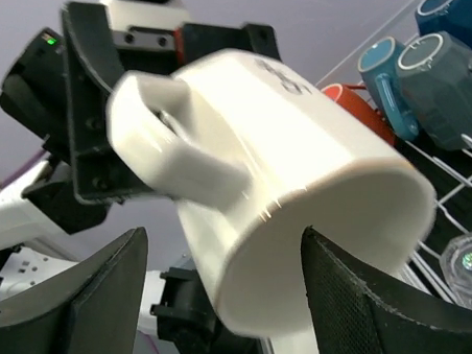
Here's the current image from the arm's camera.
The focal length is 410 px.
Suppose the orange mug at (344, 93) is moved to where the glossy grey ceramic mug at (450, 93) now sits. Which way does it go in the image, right or left?
right

Which is horizontally closer to the right edge of the image, the glossy grey ceramic mug at (450, 93) or the orange mug at (344, 93)?
the glossy grey ceramic mug

Sweeping a ruler's edge bottom-to-top across the picture, which object does it meet first, the orange mug at (344, 93) or the cream mug at (260, 159)?
the cream mug

